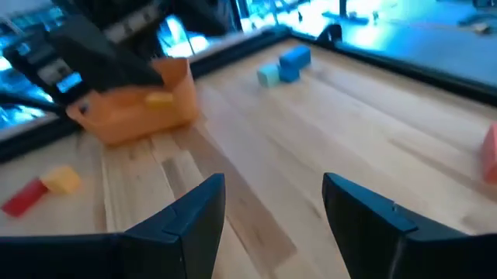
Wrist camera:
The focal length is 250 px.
- Suppose the image is rotated so its right edge becomes the top edge. Would the red block seen at <26, 197> be below or above the light green block seen at <268, 74>?
- below
- If the gripper moved sideways into the red block seen at <26, 197>, which side of the gripper, right or left, would trail behind the contact, as the camera sees it?
- right
